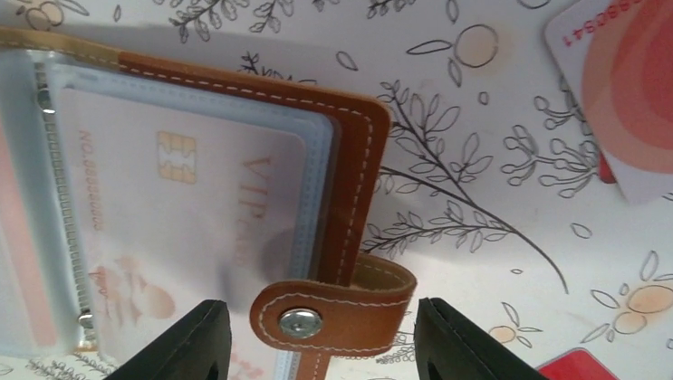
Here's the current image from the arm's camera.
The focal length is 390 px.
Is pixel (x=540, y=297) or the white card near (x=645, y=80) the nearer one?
The white card near (x=645, y=80), it seems.
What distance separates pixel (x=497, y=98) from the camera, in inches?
The camera is 3.5 inches from pixel (x=497, y=98).
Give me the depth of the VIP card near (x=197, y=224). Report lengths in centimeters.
8.9 centimeters or so.
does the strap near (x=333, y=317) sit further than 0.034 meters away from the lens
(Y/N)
Y.
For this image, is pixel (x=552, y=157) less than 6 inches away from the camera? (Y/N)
Y.
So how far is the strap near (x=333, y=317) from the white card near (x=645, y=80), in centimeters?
Close to 8.4 centimeters.
